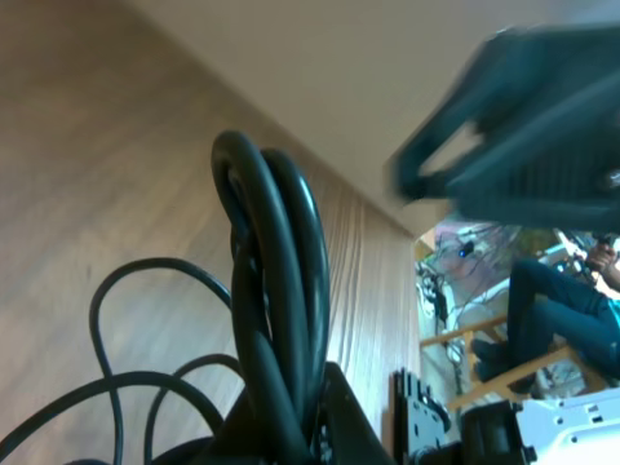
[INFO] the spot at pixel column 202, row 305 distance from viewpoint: 46.1 centimetres
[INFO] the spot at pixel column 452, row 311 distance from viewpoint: 249.4 centimetres
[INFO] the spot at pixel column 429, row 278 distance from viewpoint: 268.8 centimetres
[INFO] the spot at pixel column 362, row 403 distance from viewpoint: 53.0 centimetres
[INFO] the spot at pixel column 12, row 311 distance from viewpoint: 33.6 centimetres
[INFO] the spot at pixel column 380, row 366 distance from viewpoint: 59.7 centimetres
